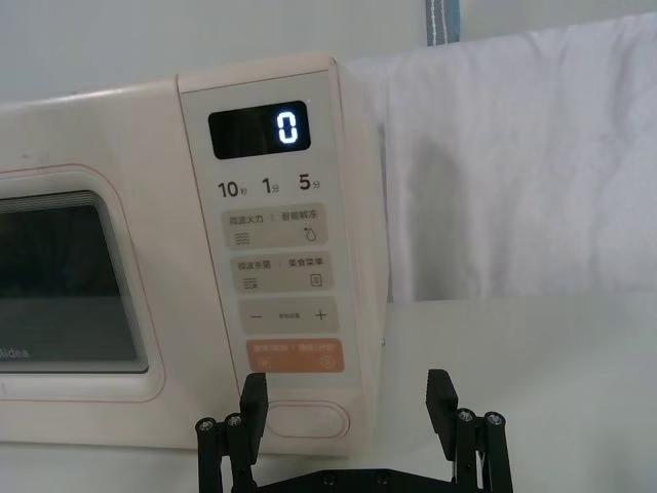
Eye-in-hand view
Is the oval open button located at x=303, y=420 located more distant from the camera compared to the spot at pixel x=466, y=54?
No

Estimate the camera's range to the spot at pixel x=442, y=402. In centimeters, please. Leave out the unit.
15.1

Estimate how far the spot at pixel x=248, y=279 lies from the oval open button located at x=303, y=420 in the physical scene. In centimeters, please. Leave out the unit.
9.8

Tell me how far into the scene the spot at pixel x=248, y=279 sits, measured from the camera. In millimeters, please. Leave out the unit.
230

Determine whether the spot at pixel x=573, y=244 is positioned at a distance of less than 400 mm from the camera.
No

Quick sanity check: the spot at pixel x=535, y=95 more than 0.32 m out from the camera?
Yes

